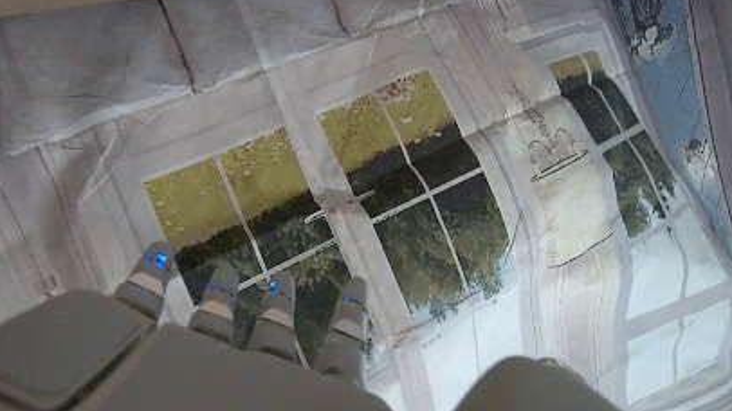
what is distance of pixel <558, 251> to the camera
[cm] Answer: 52.3 centimeters
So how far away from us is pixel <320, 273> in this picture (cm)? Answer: 39.4 centimeters
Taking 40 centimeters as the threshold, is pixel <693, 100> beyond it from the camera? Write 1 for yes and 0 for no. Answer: 1
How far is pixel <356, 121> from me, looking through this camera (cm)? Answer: 45.3 centimeters
